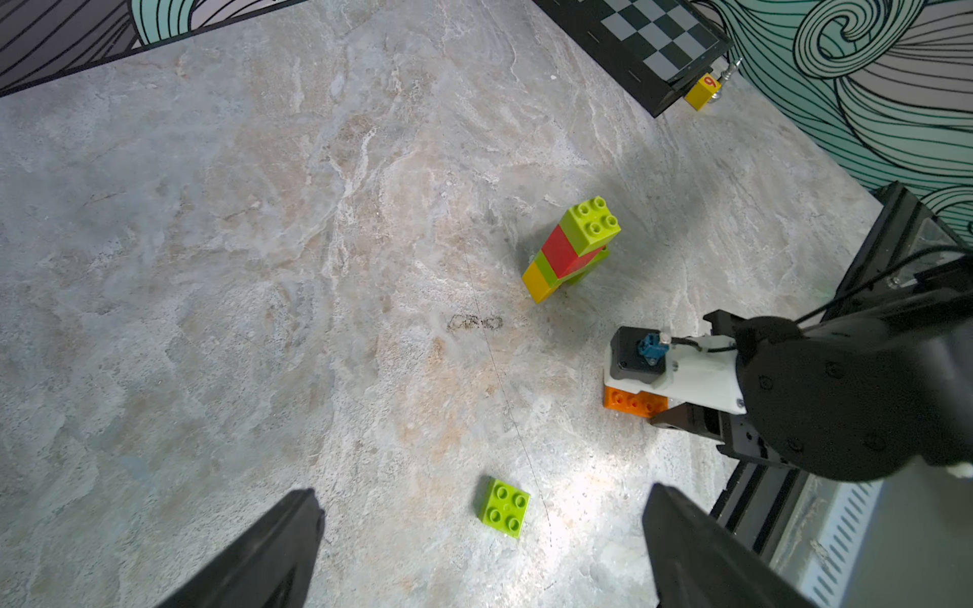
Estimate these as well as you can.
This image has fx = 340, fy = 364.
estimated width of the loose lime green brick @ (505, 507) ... 1.4 inches.
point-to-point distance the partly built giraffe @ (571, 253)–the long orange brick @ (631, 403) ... 6.1 inches.
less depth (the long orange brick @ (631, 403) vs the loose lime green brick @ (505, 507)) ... The loose lime green brick.
